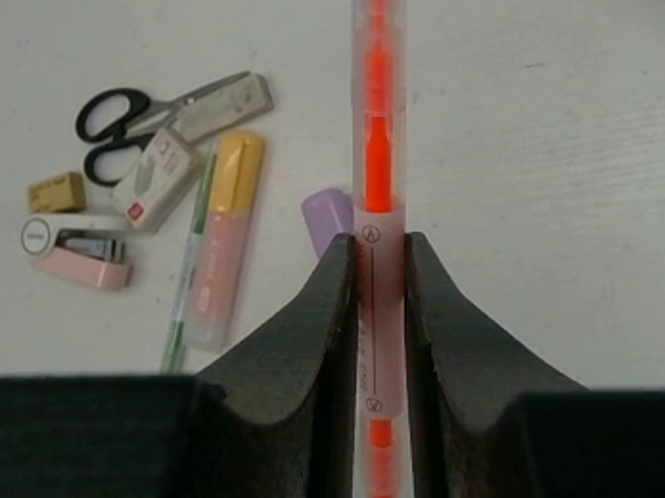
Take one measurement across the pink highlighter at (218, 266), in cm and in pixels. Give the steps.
True size ≈ 11.8 cm
Opposite edges: (203, 349), (244, 133)
Apparent size = √((244 - 203)² + (349 - 133)²) = 220 px
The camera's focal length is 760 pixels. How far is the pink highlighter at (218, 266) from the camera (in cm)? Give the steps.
Distance from the camera = focal length × true size / apparent size = 760 × 11.8 / 220 = 40.8 cm
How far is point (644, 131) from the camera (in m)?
0.352
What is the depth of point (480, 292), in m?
0.365
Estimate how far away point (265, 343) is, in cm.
9.1
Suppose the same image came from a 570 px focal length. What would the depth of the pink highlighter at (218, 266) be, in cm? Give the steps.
Distance from the camera = focal length × true size / apparent size = 570 × 11.8 / 220 = 30.6 cm
